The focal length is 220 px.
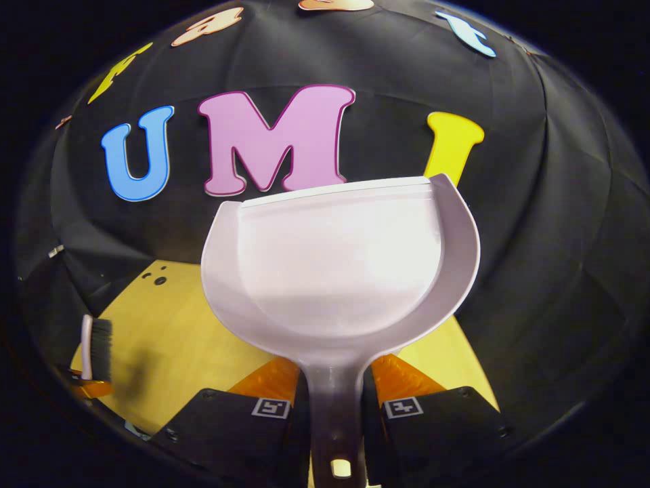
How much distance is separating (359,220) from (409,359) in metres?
0.315

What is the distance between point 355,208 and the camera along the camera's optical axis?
0.175 meters

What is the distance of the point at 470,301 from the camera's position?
449mm

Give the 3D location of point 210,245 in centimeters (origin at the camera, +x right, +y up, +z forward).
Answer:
(-9.3, -0.1, 15.9)

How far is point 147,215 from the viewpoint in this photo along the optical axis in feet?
1.306

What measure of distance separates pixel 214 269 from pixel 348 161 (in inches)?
10.48

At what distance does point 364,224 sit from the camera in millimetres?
171

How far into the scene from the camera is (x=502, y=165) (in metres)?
0.272

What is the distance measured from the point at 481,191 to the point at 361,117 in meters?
0.258

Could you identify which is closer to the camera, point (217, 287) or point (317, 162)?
point (217, 287)

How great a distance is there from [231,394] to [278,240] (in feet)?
0.460

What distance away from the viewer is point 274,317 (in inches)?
6.16

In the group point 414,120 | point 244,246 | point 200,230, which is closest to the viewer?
point 244,246

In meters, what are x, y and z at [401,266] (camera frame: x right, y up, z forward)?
(0.057, -0.018, 0.154)

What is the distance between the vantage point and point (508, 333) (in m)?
0.299

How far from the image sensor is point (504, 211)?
31.7cm

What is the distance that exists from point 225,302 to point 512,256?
0.507 m

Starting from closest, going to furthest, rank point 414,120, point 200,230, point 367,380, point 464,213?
point 367,380
point 464,213
point 414,120
point 200,230

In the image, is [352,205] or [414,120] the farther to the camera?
[414,120]

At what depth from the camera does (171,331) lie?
0.330m

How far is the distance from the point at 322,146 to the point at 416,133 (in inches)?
5.89

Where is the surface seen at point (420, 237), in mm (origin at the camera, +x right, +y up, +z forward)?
(74, 6, 158)

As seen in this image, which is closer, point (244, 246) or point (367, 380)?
point (367, 380)
